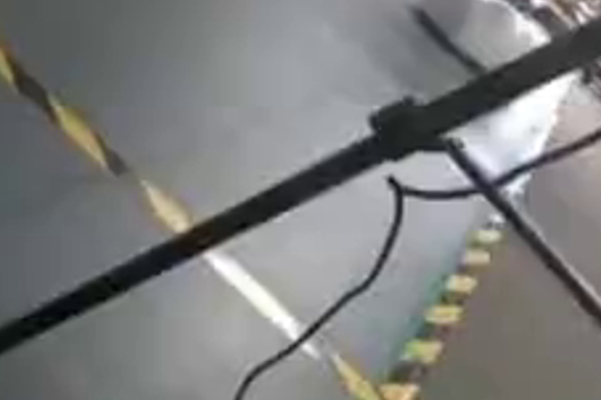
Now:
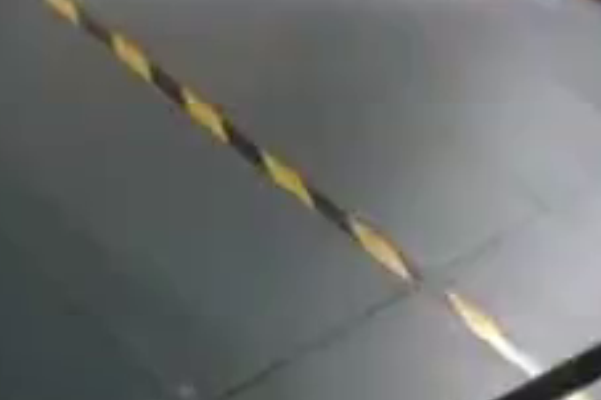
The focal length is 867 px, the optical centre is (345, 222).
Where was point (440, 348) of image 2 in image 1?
[125, 236]
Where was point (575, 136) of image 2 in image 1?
[310, 53]
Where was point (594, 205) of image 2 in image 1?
[313, 119]
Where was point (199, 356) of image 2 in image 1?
out of view
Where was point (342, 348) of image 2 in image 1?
[17, 225]
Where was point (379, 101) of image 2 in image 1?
out of view
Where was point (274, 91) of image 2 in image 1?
out of view
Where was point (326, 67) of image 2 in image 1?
out of view
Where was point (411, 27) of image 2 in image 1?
out of view
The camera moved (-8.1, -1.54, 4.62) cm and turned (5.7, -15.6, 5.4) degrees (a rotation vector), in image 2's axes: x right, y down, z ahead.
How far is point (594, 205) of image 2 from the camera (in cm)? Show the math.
In image 1: (313, 119)
Lens distortion: small
With the camera's turn undone = (313, 119) rotated by (-5.7, 15.6, -5.4) degrees = (546, 197)
Shift in x = 546 - 594 = -48 px
Pixels from centre = 546 - 345 = 201 px
Depth = (focal length · move right - pixels from centre · move ahead) / shift = (867 · (-8.1) - 201 · 4.62) / (-48) = (-7022.7 - 928.62) / (-48) = -7951.32 / (-48) = 165.7 cm
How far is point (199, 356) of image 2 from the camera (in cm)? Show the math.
In image 1: out of view, so can't triangulate
Estimated depth ≈ 81.1 cm
